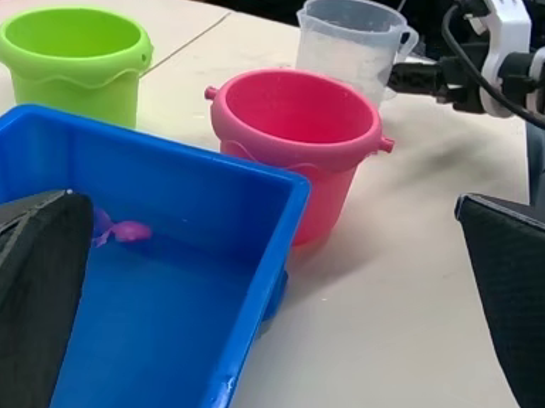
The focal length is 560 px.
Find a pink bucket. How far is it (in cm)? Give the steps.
Location: (300, 122)
Edges: (253, 71), (347, 192)
Apparent span = √((347 - 253)² + (192 - 71)²) = 153 px
Real span ≈ 11.4 cm
Distance from the camera = focal length × real span / apparent span = 560 × 11.4 / 153 = 41.7 cm
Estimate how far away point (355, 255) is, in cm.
39.9
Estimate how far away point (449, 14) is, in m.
0.493
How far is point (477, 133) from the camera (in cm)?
58.4
